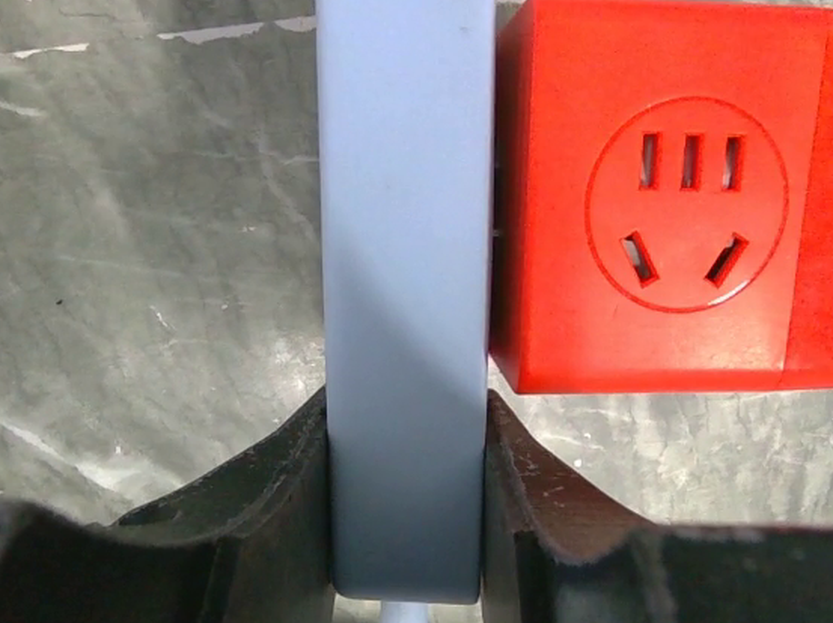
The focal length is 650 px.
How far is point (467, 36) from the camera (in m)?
0.093
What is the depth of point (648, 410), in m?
0.228
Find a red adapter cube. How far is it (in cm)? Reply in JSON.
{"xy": [681, 202], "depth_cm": 9.5}
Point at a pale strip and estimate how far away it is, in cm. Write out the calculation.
Position in the image: (402, 185)
Edge pixels: (324, 320), (487, 320)
Span in the image = 487 − 324 = 163 px
True span ≈ 2.6 cm
Depth = focal length × true span ÷ span in the image = 650 × 2.6 ÷ 163 = 10.4 cm
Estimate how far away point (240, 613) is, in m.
0.061
